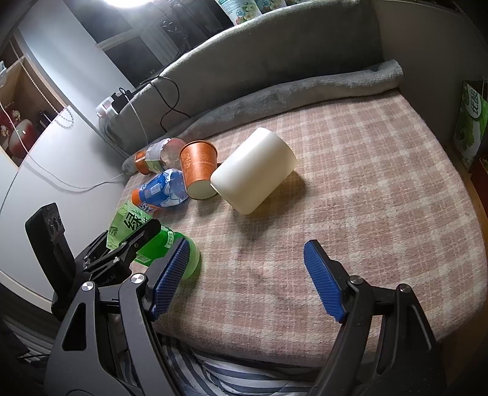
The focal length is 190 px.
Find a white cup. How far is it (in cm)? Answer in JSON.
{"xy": [263, 161], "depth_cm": 20.7}
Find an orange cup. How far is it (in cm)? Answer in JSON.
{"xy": [199, 154], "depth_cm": 29.5}
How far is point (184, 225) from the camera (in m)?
0.302
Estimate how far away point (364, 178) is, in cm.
19.3
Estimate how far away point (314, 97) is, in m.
0.299
